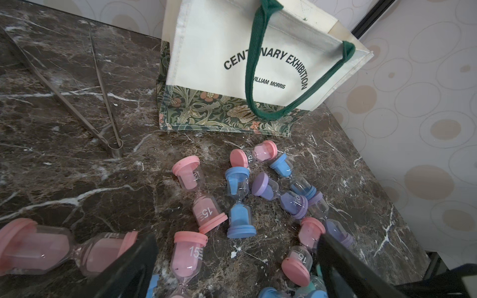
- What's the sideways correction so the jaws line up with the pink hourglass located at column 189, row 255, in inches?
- I'd say 2.1 in left.
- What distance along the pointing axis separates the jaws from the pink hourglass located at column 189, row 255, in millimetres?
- 58 mm ahead.
